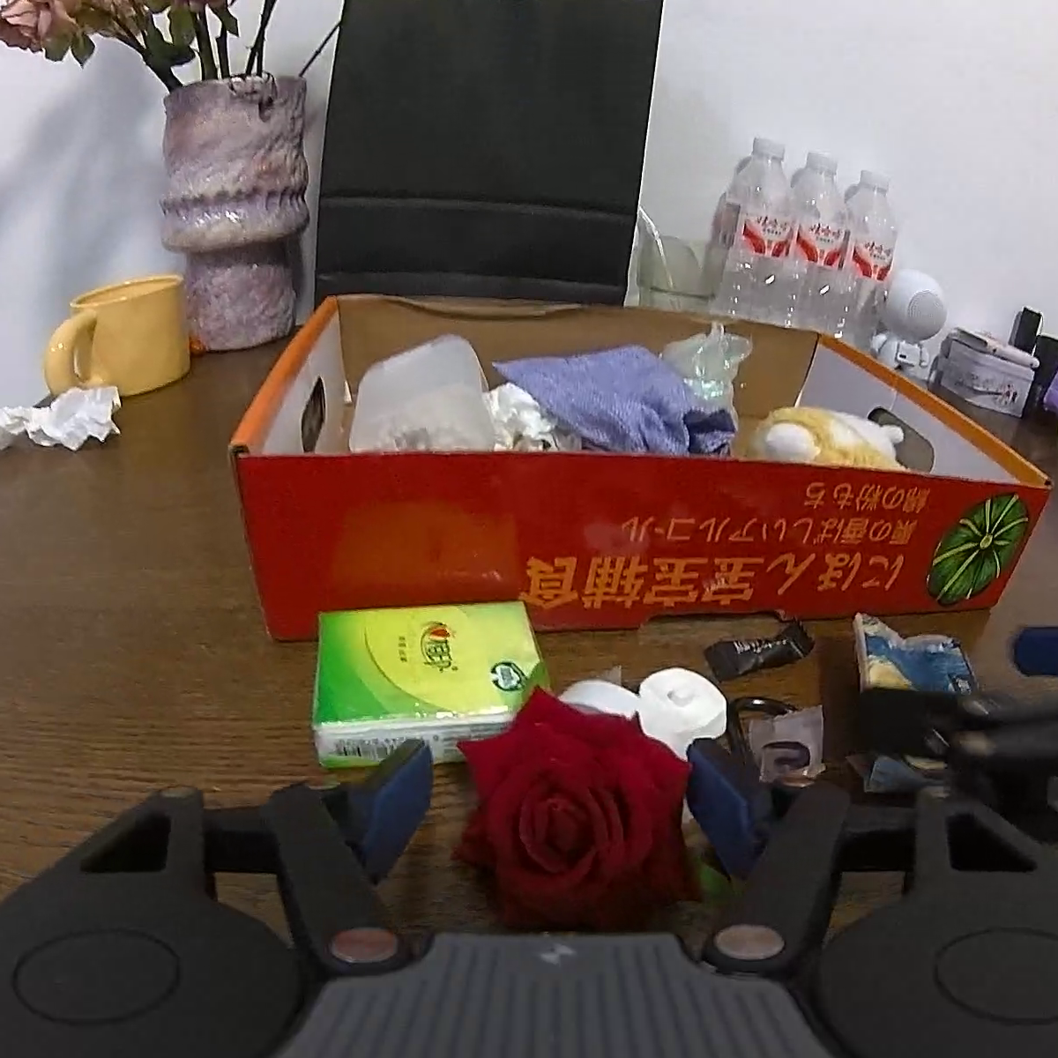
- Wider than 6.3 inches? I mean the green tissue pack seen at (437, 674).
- No
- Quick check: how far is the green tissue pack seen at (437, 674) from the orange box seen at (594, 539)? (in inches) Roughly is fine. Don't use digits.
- Three inches
